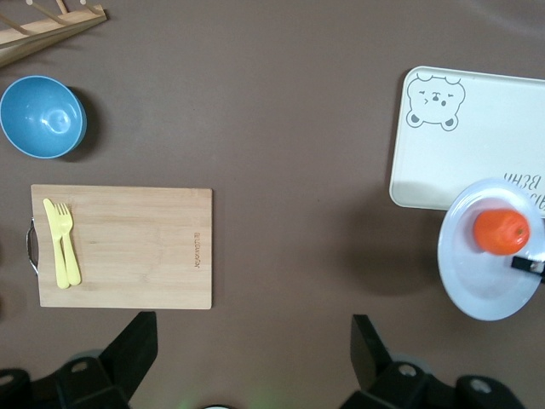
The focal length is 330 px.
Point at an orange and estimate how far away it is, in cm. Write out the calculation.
Position in the image: (504, 239)
Edges: (501, 209), (501, 254)
Apparent size = 254 - 209 = 45 px
True size ~ 6.9 cm
Depth = focal length * true size / apparent size = 330 * 6.9 / 45 = 50.6 cm
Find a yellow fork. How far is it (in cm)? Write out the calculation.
Position in the image: (65, 217)
Edges: (62, 203), (76, 284)
Apparent size = sqrt((76 - 62)**2 + (284 - 203)**2) = 82 px
True size ~ 15.7 cm
Depth = focal length * true size / apparent size = 330 * 15.7 / 82 = 63.2 cm
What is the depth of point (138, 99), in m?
0.600
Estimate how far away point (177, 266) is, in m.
0.635
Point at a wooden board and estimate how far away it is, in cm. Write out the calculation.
Position in the image: (142, 239)
Edges: (38, 245), (211, 249)
Apparent size = sqrt((211 - 38)**2 + (249 - 245)**2) = 173 px
True size ~ 32.4 cm
Depth = focal length * true size / apparent size = 330 * 32.4 / 173 = 61.8 cm
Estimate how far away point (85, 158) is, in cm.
61.0
